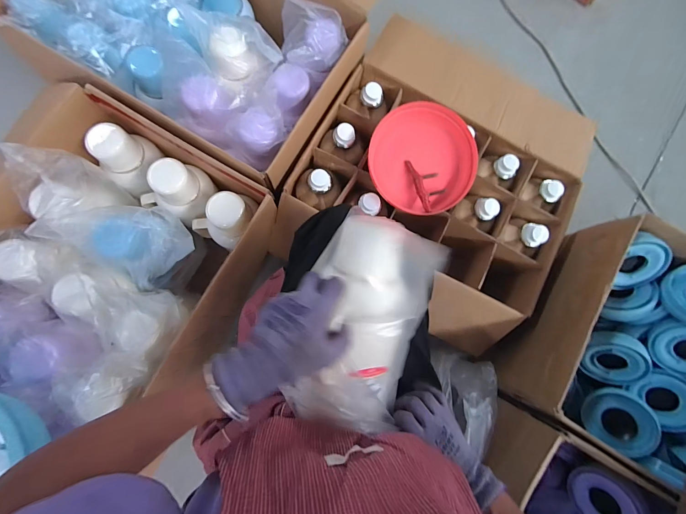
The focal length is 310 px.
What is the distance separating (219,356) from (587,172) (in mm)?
1295

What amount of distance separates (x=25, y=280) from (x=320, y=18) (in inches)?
30.17

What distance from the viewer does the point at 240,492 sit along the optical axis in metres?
0.260

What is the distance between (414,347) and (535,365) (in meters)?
0.329

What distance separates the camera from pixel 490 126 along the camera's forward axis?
28.66 inches

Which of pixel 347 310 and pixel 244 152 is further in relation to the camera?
pixel 244 152

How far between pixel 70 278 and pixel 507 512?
2.541 ft

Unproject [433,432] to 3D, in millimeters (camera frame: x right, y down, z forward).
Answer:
(122, 237, 420)

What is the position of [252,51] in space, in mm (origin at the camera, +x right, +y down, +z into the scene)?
(-196, -446, 675)

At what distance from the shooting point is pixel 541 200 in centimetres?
73.9

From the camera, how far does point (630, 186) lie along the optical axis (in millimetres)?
1036

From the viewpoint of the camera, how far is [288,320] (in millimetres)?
304

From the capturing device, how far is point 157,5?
671 millimetres

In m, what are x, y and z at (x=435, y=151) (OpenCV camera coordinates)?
(0.202, -0.230, 0.676)

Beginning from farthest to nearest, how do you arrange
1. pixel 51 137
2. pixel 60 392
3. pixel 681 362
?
pixel 681 362
pixel 51 137
pixel 60 392

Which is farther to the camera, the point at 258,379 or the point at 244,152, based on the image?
the point at 244,152

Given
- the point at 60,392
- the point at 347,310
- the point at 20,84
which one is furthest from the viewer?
the point at 20,84

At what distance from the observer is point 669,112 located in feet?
3.491

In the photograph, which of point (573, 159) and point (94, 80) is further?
point (573, 159)

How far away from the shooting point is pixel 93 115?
64.0 cm

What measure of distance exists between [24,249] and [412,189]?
0.749 metres

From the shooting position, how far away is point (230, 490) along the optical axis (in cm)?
25.9

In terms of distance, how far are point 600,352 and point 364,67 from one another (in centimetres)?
87.9
